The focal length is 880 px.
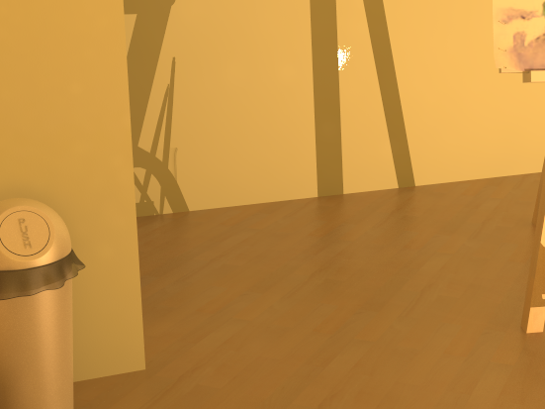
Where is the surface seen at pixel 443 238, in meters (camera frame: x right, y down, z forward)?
(0.65, 0.13, 3.30)

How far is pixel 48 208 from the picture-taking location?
196 centimetres

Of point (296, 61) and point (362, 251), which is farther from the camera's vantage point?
point (296, 61)

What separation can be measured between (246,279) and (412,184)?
1370 millimetres

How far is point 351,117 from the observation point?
386 centimetres

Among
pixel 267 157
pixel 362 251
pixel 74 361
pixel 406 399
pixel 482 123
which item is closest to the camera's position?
pixel 406 399

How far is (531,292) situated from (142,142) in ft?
5.85

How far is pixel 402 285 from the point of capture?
2846 mm

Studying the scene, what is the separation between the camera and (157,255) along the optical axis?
10.5 ft

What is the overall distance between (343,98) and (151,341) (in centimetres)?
170

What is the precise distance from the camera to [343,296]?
109 inches

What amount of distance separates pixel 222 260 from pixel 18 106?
121cm

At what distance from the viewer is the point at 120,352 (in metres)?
2.31

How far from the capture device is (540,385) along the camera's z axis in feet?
7.09

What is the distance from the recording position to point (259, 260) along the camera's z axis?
3.12 metres

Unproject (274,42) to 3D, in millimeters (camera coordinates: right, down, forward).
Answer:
(9, -680, 3670)

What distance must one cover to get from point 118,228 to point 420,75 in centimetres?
210

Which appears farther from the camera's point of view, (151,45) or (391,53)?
(391,53)

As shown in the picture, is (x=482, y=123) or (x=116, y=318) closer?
(x=116, y=318)

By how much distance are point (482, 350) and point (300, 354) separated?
0.50 metres

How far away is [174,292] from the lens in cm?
285

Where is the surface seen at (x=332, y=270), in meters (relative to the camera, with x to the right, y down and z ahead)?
(0.21, 0.23, 3.00)

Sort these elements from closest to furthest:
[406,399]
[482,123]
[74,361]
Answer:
[406,399]
[74,361]
[482,123]
